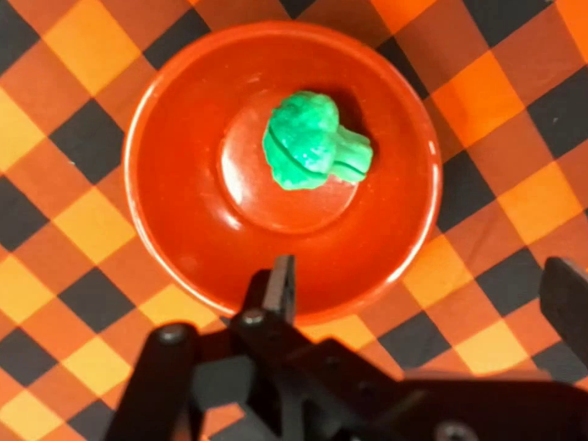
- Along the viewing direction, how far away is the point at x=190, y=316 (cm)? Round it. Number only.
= 34
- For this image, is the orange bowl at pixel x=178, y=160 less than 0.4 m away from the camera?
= Yes
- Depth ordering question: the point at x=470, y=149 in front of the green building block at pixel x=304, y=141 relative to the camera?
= No
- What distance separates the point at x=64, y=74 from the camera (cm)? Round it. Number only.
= 28
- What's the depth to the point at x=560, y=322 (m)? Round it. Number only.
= 0.14
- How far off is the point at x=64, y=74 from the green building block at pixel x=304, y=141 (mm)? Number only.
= 161
